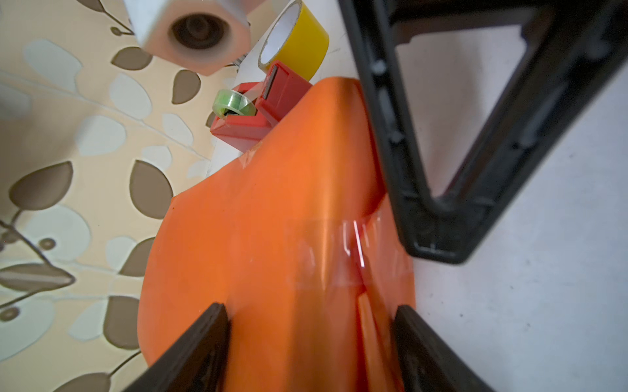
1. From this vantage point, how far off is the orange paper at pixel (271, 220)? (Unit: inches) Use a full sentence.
The photo places the orange paper at pixel (271, 220) at a depth of 3.7 inches.
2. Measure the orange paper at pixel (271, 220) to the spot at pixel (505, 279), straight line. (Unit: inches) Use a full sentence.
The segment joining the orange paper at pixel (271, 220) and the spot at pixel (505, 279) has a length of 4.1 inches.
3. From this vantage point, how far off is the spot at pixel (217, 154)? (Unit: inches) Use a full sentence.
The spot at pixel (217, 154) lies at roughly 18.9 inches from the camera.
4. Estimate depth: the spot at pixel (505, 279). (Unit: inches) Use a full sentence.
From where the picture was taken, the spot at pixel (505, 279) is about 3.7 inches away.
